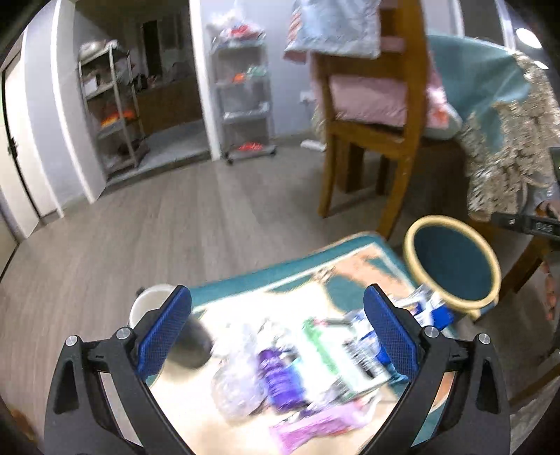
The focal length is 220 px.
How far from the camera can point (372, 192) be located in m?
1.023

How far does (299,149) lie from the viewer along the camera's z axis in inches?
60.56

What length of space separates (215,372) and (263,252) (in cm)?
54.4

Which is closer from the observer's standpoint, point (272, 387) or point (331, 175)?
point (272, 387)

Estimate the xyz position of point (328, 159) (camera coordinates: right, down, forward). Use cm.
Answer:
(18.5, -25.7, 75.1)

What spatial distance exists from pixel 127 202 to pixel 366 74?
1.451 m

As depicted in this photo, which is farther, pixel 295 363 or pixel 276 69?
pixel 276 69

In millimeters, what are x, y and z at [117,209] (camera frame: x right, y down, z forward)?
(-1035, -125, 1113)

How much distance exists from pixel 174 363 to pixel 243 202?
835 millimetres

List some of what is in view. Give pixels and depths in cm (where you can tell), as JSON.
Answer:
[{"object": "rug", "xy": [242, 285], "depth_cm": 37.1}, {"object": "clear crinkled wrapper", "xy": [238, 382]}]

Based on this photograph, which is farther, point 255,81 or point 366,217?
point 255,81

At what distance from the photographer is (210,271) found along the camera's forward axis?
0.708 metres

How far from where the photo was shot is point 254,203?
1.005 m

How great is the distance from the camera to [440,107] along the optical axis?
0.299 meters

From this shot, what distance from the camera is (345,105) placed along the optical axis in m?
0.535

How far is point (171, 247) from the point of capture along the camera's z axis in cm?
81.1

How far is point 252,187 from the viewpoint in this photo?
3.715 ft

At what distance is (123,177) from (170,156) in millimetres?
501
